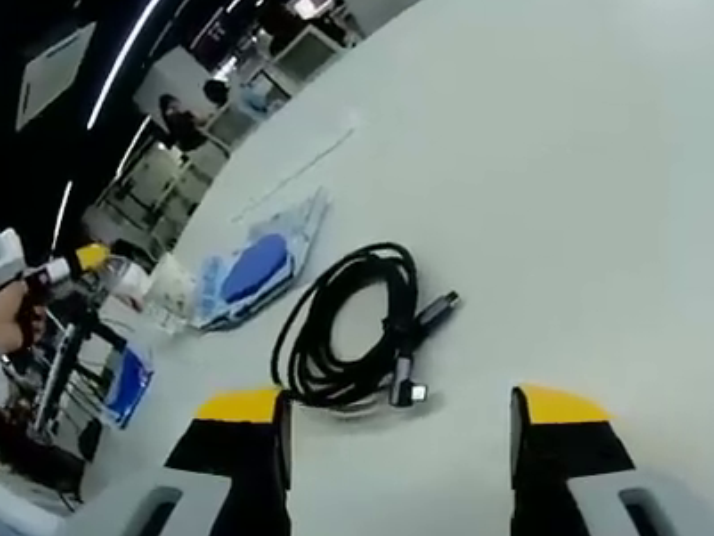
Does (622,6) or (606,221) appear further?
(622,6)

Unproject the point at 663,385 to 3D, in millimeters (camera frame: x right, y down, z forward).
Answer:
(106, 46, 96)

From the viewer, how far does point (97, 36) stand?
279.5 centimetres

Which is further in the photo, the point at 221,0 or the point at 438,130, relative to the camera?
the point at 221,0

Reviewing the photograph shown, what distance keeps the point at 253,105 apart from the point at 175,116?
1.138m

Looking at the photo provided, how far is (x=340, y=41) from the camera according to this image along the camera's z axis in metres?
2.290

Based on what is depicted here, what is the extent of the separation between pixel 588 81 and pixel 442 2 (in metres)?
0.570

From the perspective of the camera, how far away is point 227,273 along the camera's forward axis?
0.448 metres

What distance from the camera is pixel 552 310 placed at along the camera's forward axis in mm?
148

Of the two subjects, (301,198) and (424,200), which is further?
(301,198)

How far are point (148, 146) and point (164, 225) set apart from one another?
1.265 meters

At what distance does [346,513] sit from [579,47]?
36.0 centimetres

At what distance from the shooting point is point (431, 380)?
0.176 metres

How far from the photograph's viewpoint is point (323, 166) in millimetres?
462

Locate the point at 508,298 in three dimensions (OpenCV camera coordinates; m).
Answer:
(0.072, 0.016, 0.170)

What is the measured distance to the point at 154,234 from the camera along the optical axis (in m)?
4.670

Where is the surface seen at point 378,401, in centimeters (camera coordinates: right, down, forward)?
(1.0, 7.1, 19.1)

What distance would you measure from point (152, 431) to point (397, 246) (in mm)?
403

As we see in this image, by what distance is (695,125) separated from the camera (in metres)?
0.124

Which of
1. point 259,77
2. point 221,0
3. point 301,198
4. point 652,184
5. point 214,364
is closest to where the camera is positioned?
point 652,184

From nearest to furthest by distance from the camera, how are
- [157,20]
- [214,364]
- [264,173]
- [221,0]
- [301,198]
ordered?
[214,364]
[301,198]
[264,173]
[157,20]
[221,0]

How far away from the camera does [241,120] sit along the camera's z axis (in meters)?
2.884

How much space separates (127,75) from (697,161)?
629.7 cm
